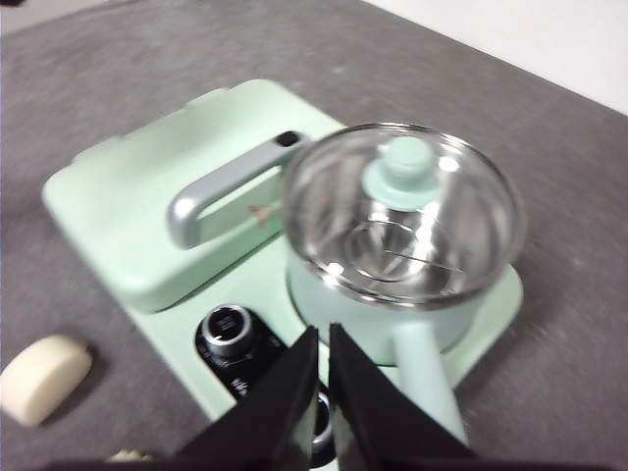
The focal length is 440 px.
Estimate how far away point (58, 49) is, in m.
0.681
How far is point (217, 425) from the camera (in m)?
0.075
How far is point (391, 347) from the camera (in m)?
0.288
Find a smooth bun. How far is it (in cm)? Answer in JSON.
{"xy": [44, 377], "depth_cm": 32.4}
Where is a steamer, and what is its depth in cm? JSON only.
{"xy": [402, 221], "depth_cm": 30.5}
